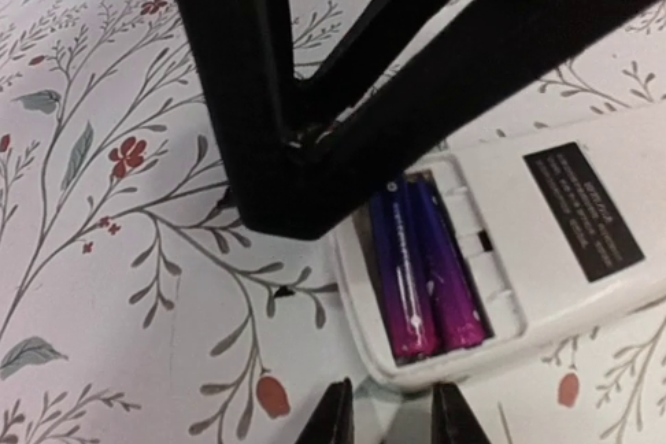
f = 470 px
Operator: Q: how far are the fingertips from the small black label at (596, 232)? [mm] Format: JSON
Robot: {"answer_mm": 61}
